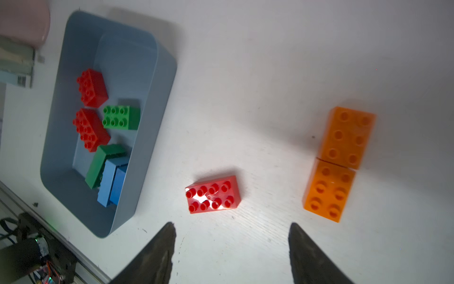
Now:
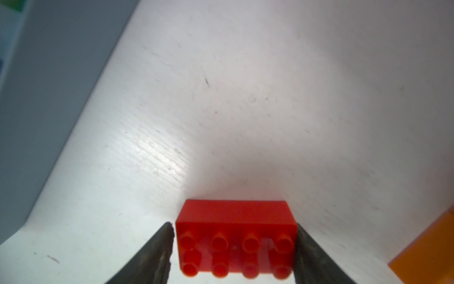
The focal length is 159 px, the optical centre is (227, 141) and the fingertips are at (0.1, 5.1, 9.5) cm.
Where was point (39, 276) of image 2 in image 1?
[140, 242]
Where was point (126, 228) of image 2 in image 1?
[170, 206]
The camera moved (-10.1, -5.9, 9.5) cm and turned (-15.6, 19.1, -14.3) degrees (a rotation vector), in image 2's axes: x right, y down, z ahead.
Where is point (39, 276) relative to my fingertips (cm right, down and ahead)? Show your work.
In image 1: (140, 242)
Lens distortion: small
Without the rotation = (140, 242) rotated by (15.6, -19.1, 14.3) degrees = (47, 175)
Disparity in y = 175 - 276 = -101 px
Pixels from centre = 175 - 141 = 34 px
Depth = (focal length * move down - pixels from centre * move ahead) / disparity = (159 * (-5.9) - 34 * 9.5) / (-101) = (-938.1 - 323) / (-101) = -1261.1 / (-101) = 12.5 cm
Right of the camera ≈ -14.9 cm
Down from the camera ≈ 9.9 cm
From the fingertips = (right, down, depth) - fingertips = (-14.9, 9.9, 12.5) - (0.1, 5.1, 9.5) = (-15.0, 4.8, 3.0) cm
Between the fingers? no
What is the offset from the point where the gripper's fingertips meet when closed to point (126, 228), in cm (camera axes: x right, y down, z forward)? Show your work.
In image 1: (170, 206)
Lens distortion: small
Without the rotation = (170, 206) rotated by (15.6, -19.1, 14.3) degrees = (94, 143)
Disparity in y = 143 - 228 = -85 px
Pixels from centre = 143 - 141 = 2 px
Depth = (focal length * move down - pixels from centre * move ahead) / disparity = (159 * (-5.9) - 2 * 9.5) / (-85) = (-938.1 - 19) / (-85) = -957.1 / (-85) = 11.3 cm
Right of the camera ≈ -7.2 cm
Down from the camera ≈ 5.8 cm
From the fingertips = (right, down, depth) - fingertips = (-7.2, 5.8, 11.3) - (0.1, 5.1, 9.5) = (-7.3, 0.7, 1.8) cm
Between the fingers? no
